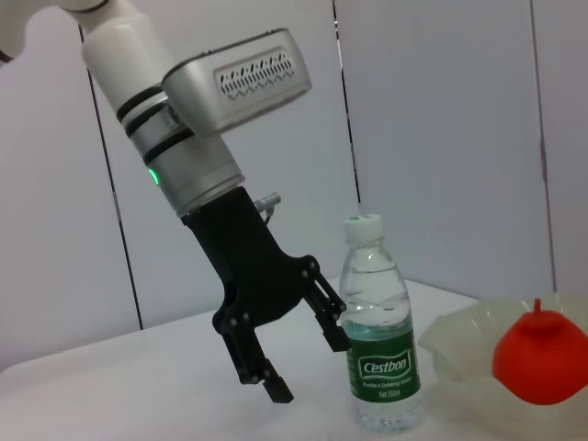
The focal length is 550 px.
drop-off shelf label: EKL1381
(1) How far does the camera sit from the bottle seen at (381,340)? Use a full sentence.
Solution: By my estimate, the bottle seen at (381,340) is 0.451 metres from the camera.
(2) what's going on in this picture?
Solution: a white and silver robot arm with a black two-fingered gripper hangs over a white surface, next to a green-labelled water bottle and a pale bowl with a red fruit-like object in it.
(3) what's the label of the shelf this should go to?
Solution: EKL1381
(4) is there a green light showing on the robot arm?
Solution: yes, there's a small green light on the side of the arm.
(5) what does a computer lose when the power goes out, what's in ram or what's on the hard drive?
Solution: what's in ram
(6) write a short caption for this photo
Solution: a robot arm with a black gripper reaches down beside a bottle of water on a white table.
